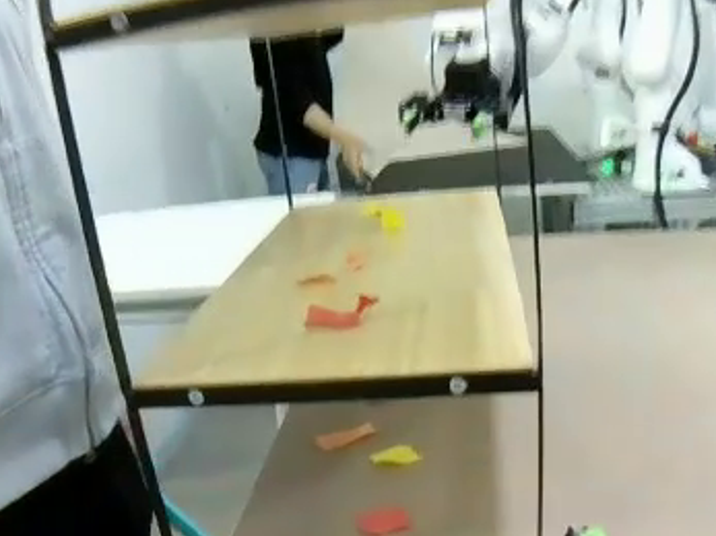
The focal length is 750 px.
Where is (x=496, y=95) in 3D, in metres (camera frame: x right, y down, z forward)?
(0.189, -0.235, 0.991)

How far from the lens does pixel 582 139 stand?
118.78 inches

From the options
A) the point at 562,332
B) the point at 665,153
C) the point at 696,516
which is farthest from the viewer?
the point at 665,153

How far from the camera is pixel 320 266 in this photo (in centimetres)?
51.8

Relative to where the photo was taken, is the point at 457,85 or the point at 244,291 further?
the point at 457,85

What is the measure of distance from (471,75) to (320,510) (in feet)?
2.257

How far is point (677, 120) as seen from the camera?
2.423 m

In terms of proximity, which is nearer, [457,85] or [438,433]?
[438,433]

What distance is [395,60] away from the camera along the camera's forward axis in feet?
11.099

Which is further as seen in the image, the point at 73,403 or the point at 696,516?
the point at 73,403

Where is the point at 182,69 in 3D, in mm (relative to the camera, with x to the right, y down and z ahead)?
(-699, -820, 2923)

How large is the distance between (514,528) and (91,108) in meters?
2.023

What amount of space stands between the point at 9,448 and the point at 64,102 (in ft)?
1.078

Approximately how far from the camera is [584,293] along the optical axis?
0.867m

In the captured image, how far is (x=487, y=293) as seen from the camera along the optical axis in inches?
17.02

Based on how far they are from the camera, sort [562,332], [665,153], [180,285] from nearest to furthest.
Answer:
[562,332], [180,285], [665,153]

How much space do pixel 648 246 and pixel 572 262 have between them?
14.1cm

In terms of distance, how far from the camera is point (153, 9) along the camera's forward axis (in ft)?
0.975

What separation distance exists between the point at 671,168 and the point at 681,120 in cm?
64.4

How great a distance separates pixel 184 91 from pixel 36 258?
2.497 meters

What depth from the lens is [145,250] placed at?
1.334 meters

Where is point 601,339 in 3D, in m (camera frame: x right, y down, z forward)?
(0.251, 0.069, 0.741)

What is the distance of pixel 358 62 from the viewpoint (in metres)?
3.397
